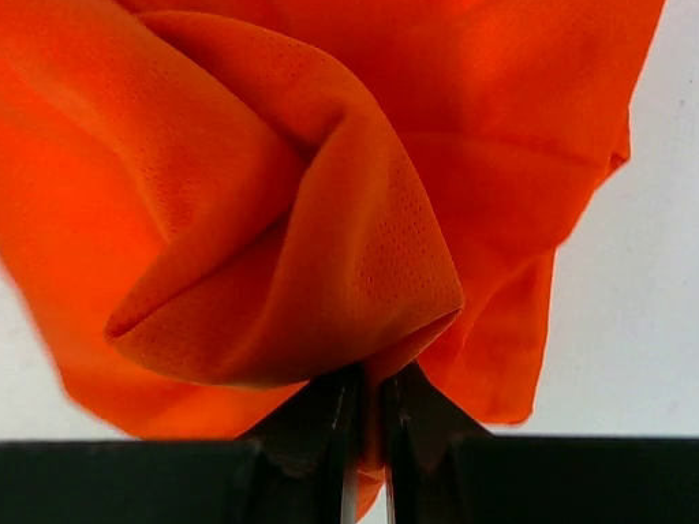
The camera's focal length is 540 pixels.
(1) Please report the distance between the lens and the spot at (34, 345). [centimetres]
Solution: About 23.5 centimetres from the camera.
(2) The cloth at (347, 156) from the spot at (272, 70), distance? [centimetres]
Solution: Just about 3.0 centimetres.
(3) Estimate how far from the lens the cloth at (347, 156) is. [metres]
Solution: I'd estimate 0.113 metres.
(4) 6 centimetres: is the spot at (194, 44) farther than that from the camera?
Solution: Yes.
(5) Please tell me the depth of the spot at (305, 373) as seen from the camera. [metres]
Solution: Maybe 0.117 metres.
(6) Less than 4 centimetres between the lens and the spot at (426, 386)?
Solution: No.
